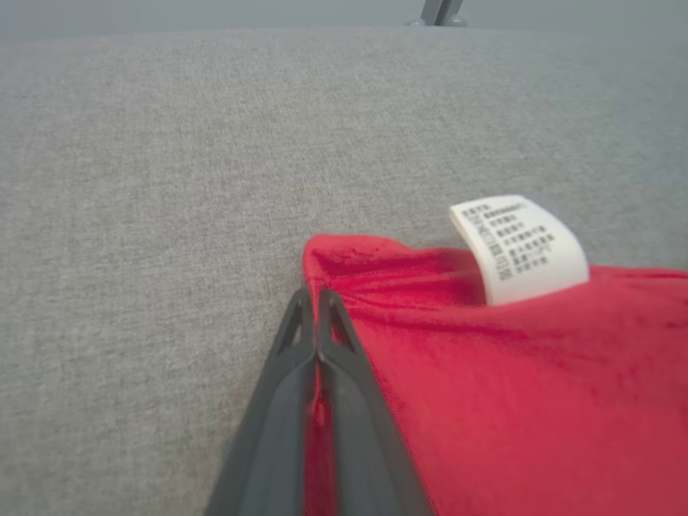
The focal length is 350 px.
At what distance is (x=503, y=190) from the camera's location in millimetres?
146

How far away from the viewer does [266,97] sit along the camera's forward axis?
159 millimetres

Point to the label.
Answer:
[519,246]

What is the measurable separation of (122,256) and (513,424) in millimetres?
122

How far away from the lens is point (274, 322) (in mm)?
99

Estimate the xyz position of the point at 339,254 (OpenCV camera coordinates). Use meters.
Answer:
(-0.001, -0.001, 0.110)

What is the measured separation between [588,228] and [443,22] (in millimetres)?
531

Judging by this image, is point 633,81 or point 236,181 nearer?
point 236,181

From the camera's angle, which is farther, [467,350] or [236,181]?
[236,181]

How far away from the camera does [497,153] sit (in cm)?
16.0

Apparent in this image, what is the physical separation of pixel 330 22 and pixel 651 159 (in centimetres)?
43.9

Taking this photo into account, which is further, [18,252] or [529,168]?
[529,168]

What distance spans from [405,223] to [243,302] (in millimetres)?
64

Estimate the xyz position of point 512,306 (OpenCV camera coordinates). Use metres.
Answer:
(0.049, 0.014, 0.104)

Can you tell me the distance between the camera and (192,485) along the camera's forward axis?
0.07m

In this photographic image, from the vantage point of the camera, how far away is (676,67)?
27.3 cm

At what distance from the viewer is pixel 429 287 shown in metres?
0.11

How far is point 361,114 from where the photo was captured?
0.16 metres
